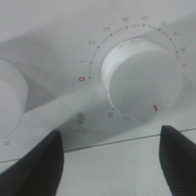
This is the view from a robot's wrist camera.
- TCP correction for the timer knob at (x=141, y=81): right: 1.1 cm and up: 4.7 cm
